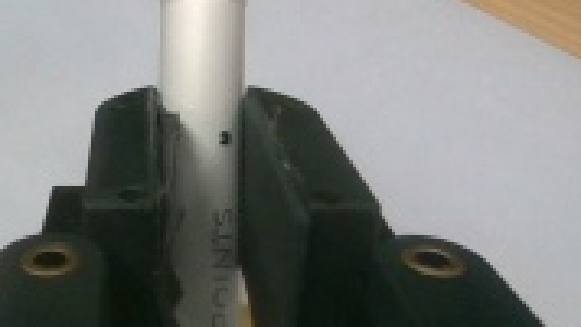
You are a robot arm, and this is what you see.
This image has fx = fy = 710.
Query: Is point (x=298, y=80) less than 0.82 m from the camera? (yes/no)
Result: Yes
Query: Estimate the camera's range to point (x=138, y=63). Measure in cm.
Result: 33.5 cm
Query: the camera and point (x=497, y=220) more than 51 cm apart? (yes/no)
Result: No
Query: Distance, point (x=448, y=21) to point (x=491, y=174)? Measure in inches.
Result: 3.7 in
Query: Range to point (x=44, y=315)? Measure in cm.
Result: 5.9 cm
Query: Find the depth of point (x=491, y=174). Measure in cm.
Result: 29.9 cm
